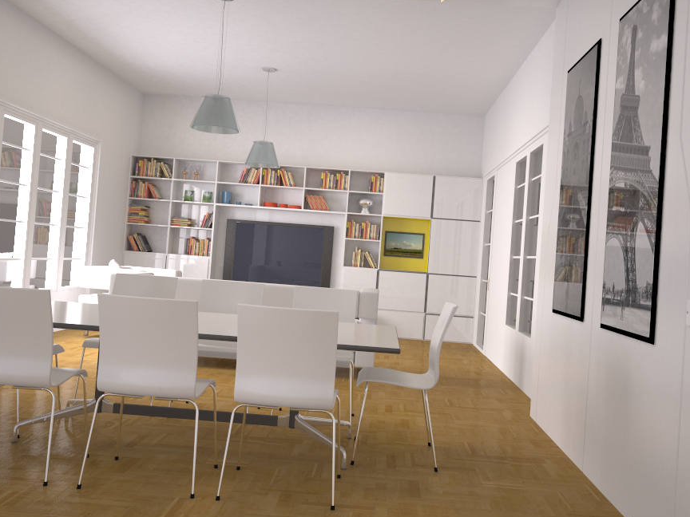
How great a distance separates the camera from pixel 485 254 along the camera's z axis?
10151mm

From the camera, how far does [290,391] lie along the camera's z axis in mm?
3339

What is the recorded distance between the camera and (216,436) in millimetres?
3812

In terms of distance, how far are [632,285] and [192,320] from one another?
217cm

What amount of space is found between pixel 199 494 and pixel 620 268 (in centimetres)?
242

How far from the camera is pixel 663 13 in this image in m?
3.32

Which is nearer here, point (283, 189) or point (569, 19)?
point (569, 19)

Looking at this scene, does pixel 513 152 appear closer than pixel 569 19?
No

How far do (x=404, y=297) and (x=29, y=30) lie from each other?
6.03 metres

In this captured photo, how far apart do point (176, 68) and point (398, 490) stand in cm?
725

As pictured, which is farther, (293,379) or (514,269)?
(514,269)

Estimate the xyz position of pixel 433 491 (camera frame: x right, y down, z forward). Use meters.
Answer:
(0.46, 1.20, 3.69)

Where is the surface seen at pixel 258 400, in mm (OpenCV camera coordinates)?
(-407, 666, 3358)

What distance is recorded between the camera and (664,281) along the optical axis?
3.16 meters

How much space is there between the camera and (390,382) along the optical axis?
4.07 m

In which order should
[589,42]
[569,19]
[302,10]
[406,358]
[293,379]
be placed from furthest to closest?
[406,358] > [302,10] > [569,19] > [589,42] > [293,379]

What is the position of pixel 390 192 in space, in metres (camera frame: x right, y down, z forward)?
(0.69, -0.99, 10.60)

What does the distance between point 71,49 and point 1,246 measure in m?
2.67

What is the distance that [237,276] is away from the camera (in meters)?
10.9

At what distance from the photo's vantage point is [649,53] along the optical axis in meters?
3.47

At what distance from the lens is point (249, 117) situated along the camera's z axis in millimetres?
11096

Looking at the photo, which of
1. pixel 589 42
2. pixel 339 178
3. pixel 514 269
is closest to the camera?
pixel 589 42

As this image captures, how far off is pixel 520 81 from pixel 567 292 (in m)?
4.03
